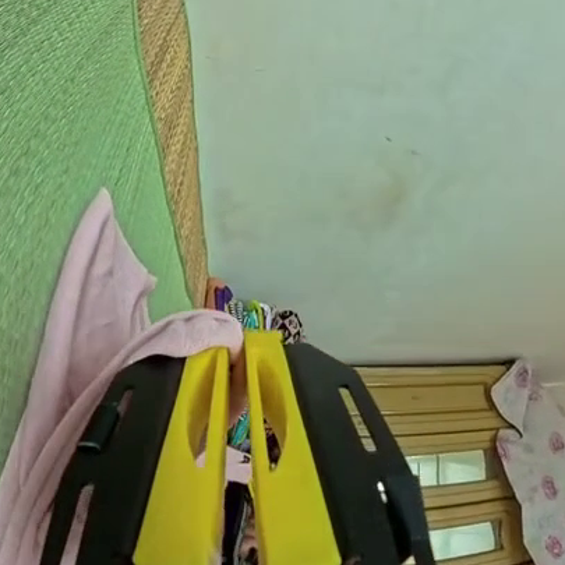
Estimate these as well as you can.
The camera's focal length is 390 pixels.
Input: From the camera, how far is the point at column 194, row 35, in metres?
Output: 0.553
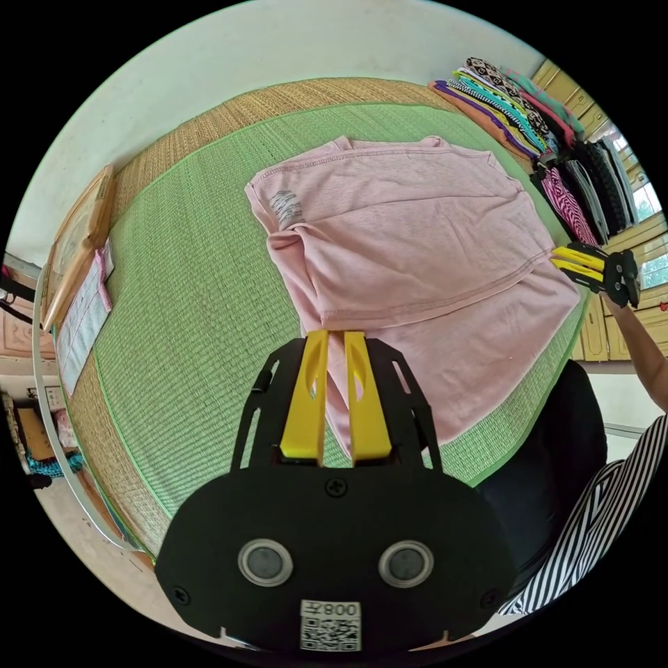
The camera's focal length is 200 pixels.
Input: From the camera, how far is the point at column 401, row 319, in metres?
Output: 0.192
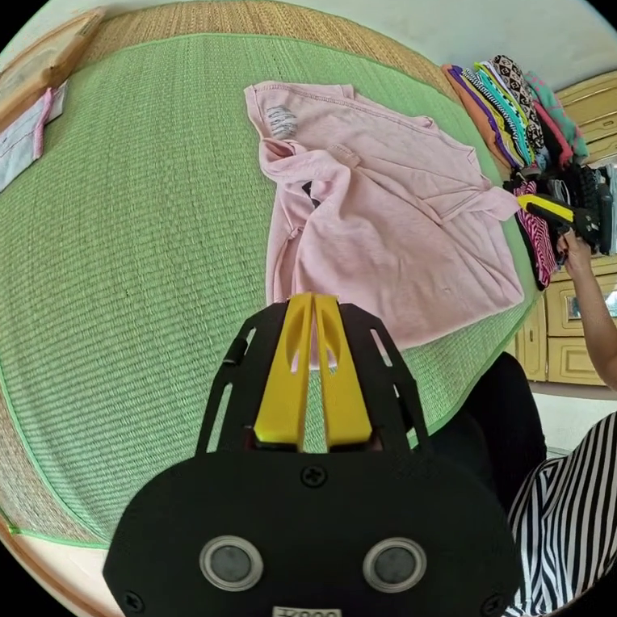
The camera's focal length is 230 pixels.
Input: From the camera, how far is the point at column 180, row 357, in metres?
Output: 0.181
